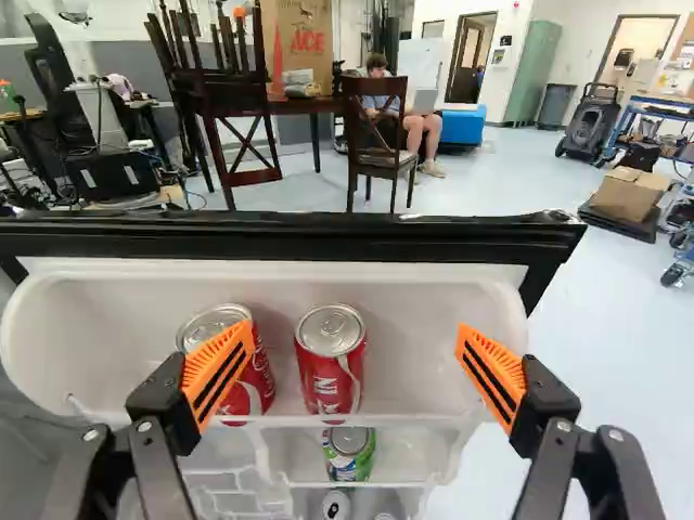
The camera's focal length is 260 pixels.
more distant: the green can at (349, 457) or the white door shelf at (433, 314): green can
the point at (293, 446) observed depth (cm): 33
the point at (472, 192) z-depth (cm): 249
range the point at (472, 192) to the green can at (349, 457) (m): 2.65
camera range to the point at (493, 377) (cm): 14
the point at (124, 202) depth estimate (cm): 120
